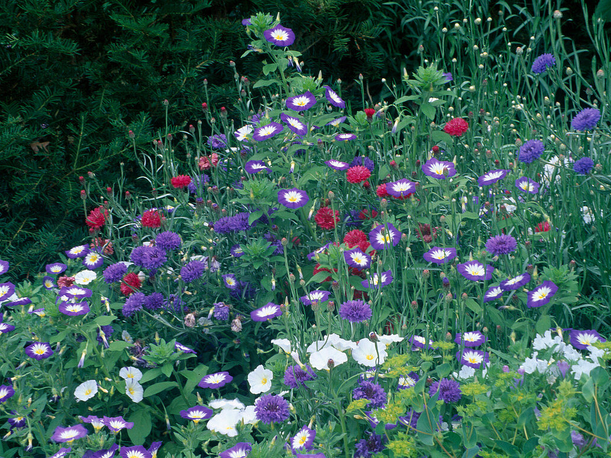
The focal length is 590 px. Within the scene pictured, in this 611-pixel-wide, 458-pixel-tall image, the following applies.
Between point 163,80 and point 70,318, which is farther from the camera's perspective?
point 163,80

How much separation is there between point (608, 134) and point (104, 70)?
2717mm

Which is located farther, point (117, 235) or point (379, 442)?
point (117, 235)

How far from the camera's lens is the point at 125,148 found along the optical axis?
3233 mm

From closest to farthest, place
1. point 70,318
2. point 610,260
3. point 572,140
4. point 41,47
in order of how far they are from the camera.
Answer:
1. point 70,318
2. point 610,260
3. point 572,140
4. point 41,47

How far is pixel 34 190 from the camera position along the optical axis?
309 cm

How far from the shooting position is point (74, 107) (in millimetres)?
3381

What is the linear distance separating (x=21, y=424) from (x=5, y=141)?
164cm

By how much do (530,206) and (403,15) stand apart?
3047 millimetres

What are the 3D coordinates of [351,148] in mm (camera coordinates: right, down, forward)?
(219, -381, 2792)

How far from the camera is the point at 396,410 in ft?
3.94

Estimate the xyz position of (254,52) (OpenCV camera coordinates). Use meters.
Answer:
(-0.34, -1.16, 3.87)

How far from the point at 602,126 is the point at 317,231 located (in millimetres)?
1471

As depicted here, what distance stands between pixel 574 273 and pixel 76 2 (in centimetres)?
274

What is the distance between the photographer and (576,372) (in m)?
1.37

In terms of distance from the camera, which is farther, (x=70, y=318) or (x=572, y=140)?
(x=572, y=140)

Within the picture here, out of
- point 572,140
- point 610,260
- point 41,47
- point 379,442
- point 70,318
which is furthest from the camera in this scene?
point 41,47

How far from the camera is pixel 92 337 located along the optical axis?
182 cm

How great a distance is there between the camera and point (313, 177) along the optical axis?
2373mm

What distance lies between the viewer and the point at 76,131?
3.23m

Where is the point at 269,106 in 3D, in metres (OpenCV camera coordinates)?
(-0.18, -0.61, 2.92)

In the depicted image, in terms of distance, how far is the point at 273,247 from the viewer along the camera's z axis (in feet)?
7.09

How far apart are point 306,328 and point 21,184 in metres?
1.95
